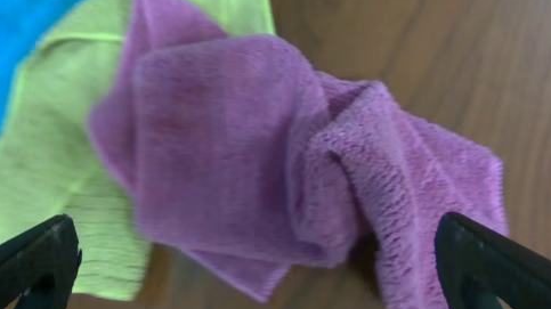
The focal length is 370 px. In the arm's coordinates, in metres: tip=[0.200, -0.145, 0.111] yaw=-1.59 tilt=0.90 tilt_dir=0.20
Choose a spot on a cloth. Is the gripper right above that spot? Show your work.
Cloth: pixel (262, 154)
Where the gripper would land: (303, 261)
Offset right in the image ≈ -0.018 m
Offset up in the image ≈ 0.054 m
Image right, in the arm's axes = (cos(yaw), sin(yaw)) = (cos(-1.59), sin(-1.59)) = (-0.019, -1.000)
Image up, in the arm's axes = (-sin(yaw), cos(yaw)) = (1.000, -0.019)
Move = offset right · image right + offset up · image up = -0.018 · (-0.019, -1.000) + 0.054 · (1.000, -0.019) = (0.054, 0.017) m
Goal = tip + move = (0.200, -0.145) + (0.054, 0.017) = (0.254, -0.128) m
Length of the move = √(0.054² + 0.017²) = 0.057 m
Lined up (within 0.02 m)? 0.057 ≥ 0.02, so no
